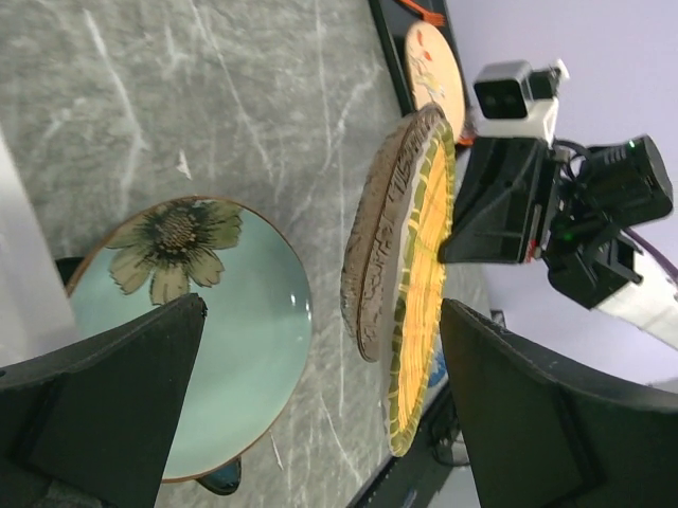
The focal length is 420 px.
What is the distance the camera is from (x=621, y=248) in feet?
1.34

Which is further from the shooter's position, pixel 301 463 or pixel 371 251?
pixel 301 463

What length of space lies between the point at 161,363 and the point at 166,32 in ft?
1.09

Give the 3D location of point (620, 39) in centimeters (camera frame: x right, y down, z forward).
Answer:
(45.3, -34.8, 65.7)

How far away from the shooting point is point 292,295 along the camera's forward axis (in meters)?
0.36

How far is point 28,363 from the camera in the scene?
0.275 feet

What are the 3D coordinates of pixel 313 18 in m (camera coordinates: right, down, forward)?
(-0.029, -0.284, 0.491)

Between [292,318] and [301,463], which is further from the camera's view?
[301,463]

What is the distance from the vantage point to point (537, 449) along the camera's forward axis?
76 mm

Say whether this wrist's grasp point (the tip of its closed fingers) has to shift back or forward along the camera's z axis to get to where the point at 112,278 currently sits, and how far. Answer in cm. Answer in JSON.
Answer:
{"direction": "forward", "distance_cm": 10.4}

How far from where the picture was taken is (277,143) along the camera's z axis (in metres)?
0.44

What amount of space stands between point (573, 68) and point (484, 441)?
79.6 centimetres

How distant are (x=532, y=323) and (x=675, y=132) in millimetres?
439

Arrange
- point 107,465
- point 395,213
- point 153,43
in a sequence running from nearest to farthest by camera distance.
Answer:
1. point 107,465
2. point 395,213
3. point 153,43

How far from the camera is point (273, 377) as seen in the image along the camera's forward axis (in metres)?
0.35

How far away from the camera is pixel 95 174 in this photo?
29.8 cm

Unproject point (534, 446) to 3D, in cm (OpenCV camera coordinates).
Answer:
(3.7, 3.6, 7.8)

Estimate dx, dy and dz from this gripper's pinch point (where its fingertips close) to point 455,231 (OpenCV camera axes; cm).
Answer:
(9.2, -3.6, 15.4)

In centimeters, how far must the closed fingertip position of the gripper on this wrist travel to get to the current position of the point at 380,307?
3.1

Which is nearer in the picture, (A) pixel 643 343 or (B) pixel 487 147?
(B) pixel 487 147

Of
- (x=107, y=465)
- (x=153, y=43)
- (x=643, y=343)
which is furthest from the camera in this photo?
(x=643, y=343)

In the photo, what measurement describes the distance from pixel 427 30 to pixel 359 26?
17.4cm

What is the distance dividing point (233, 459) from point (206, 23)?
37.5 centimetres

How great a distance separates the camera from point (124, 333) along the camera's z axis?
10.2 cm

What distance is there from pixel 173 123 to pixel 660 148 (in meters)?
0.75

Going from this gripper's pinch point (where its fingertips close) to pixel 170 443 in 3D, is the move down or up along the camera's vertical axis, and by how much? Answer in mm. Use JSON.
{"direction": "down", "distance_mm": 38}

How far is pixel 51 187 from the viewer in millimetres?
276
